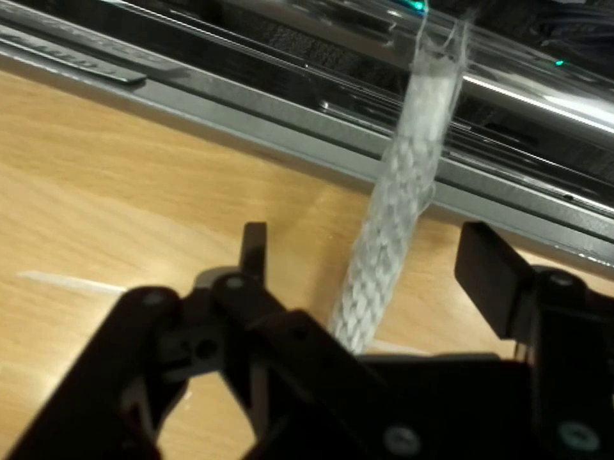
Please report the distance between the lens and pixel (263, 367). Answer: 9.9cm
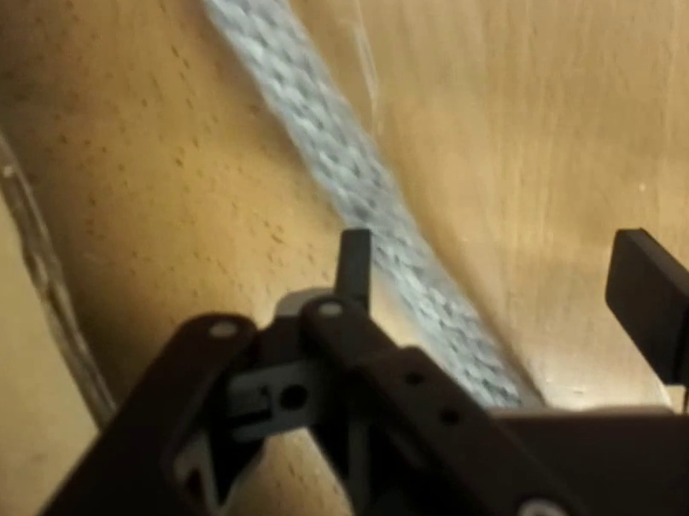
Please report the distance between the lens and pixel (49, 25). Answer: 16.3cm
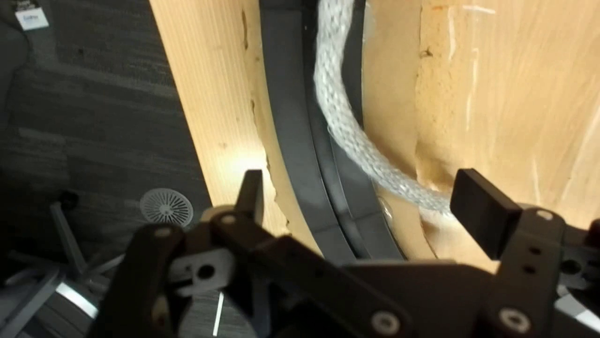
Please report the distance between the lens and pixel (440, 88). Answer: 31.2cm
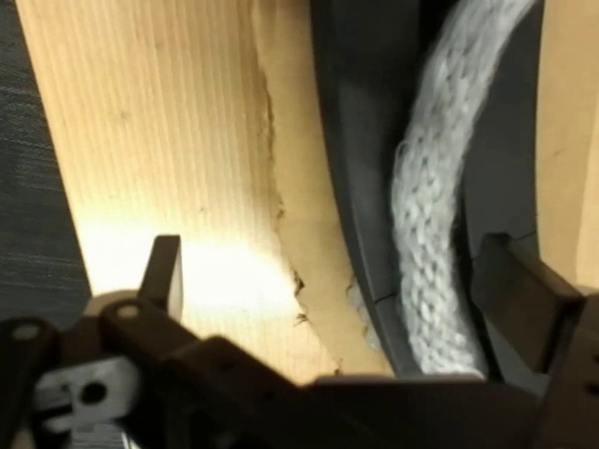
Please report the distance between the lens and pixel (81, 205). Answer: 22.2cm
